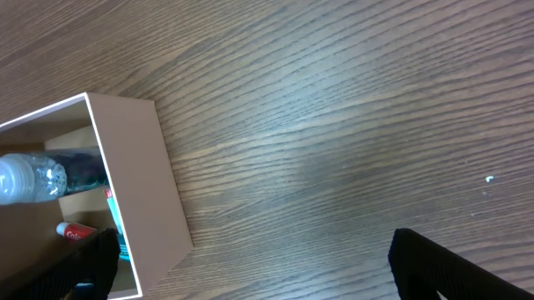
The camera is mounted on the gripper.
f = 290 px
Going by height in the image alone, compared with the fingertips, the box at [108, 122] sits higher.
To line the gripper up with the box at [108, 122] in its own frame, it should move 13.3 centimetres left and 2.4 centimetres down.
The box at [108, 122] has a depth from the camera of 26.5 centimetres.
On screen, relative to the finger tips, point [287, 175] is higher.
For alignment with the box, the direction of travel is left.
